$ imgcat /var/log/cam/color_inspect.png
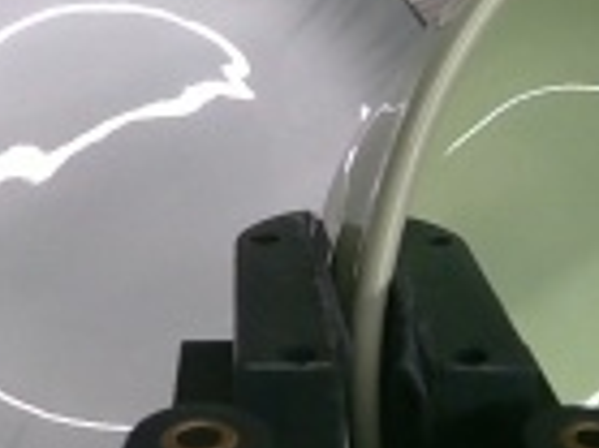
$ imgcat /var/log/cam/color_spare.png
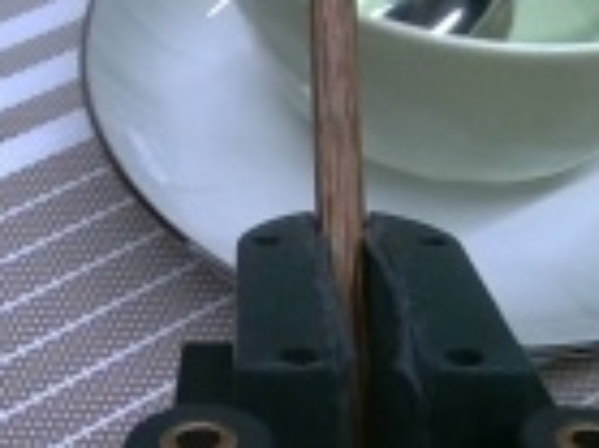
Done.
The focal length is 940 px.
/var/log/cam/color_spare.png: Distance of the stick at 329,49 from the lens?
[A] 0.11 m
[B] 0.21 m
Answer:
[A]
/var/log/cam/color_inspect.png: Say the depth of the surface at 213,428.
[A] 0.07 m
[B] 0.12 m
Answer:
[A]
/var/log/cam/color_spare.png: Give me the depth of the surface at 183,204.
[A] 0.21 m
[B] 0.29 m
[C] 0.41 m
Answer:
[A]
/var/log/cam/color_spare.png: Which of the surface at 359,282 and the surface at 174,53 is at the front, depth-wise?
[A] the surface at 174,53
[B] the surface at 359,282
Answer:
[B]
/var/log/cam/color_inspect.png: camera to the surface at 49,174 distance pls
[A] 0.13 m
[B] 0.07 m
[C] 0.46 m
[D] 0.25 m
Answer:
[D]
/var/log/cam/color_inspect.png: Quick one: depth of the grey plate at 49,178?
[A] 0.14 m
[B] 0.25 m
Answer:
[B]
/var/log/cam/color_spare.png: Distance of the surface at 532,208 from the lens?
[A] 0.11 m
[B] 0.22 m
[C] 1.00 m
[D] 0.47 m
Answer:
[B]
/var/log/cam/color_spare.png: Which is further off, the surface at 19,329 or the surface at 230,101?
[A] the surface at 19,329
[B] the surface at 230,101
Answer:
[B]
